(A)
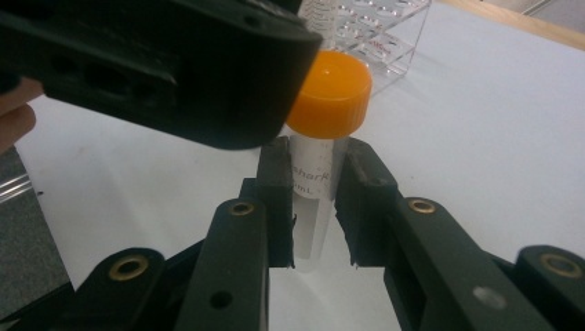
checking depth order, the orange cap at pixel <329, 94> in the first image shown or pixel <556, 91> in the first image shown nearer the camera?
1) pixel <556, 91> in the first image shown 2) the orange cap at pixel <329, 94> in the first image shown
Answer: 2
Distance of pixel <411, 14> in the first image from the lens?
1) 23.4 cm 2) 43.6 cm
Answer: 1
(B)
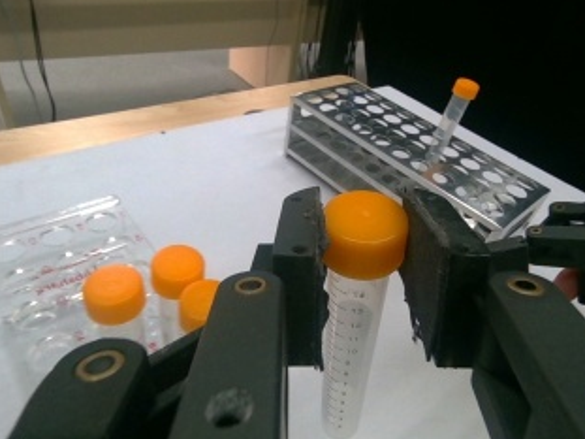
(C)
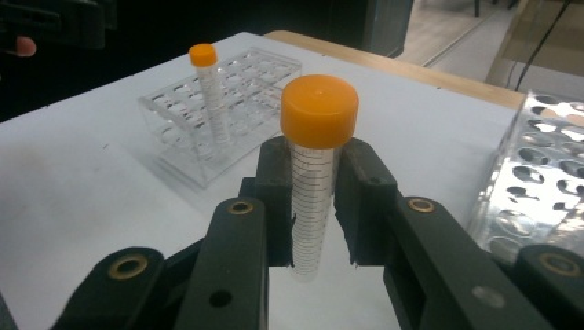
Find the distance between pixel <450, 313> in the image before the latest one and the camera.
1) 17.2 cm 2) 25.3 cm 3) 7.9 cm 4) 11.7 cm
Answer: 3
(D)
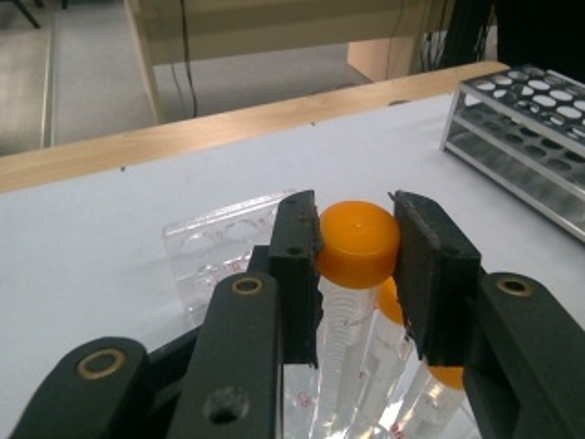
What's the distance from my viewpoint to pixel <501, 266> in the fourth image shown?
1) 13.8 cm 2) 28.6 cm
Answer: 2
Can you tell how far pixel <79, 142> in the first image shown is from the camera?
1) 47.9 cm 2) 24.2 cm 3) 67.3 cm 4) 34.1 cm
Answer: 2
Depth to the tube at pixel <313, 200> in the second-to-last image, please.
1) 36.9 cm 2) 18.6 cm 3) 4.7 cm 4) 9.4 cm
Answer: 4
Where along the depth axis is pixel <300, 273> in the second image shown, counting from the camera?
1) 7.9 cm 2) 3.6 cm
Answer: 1
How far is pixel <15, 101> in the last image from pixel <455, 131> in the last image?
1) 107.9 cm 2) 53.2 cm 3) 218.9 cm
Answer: 3
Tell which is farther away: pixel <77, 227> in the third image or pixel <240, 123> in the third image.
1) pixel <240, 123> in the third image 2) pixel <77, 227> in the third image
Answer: 1
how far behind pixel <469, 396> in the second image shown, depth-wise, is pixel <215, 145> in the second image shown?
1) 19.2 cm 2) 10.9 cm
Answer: 1
